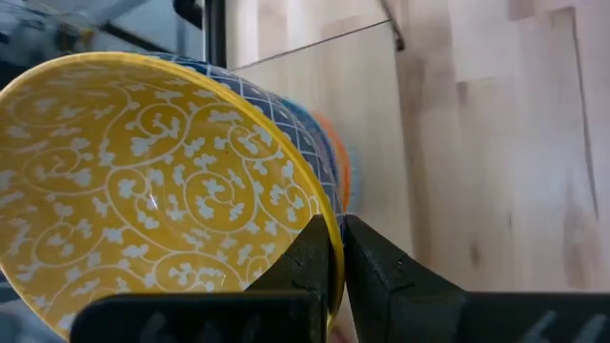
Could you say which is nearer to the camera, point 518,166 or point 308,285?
point 308,285

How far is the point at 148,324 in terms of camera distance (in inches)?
1.41

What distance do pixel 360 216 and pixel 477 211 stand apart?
102 millimetres

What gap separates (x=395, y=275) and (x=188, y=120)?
0.345ft

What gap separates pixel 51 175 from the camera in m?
0.12

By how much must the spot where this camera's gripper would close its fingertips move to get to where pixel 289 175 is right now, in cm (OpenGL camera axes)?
(-1.8, 1.9, -2.2)

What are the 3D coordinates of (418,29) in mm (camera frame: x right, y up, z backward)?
(108, 142, -299)

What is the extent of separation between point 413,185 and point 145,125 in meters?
0.24

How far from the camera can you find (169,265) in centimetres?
14.5

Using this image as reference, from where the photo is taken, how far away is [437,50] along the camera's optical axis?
0.950 ft

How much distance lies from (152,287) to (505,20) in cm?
32.8

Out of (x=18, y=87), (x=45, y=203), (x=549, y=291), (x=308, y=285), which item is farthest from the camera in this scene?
(x=549, y=291)

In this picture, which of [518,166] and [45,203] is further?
[518,166]

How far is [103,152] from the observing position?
0.13m

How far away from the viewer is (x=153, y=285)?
0.14m

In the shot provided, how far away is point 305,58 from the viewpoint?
12.19 inches

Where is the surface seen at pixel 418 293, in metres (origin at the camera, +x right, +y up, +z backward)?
(0.021, -0.022, -0.057)

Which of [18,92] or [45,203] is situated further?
[45,203]

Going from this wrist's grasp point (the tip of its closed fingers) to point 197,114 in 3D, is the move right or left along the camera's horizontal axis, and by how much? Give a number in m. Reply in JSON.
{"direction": "left", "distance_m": 0.056}

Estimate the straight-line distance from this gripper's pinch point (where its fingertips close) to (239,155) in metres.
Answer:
0.06

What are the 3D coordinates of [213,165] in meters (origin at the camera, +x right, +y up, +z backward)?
(-0.044, 0.005, -0.142)

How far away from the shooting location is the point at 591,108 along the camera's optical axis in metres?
0.23

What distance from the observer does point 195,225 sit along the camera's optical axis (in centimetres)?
14.9

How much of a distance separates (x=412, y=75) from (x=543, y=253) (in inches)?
7.54

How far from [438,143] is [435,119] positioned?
2.3cm

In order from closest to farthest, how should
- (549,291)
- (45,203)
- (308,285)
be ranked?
(308,285), (45,203), (549,291)

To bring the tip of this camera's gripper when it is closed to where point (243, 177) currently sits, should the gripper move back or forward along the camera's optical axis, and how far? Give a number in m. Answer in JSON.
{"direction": "forward", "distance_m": 0.032}
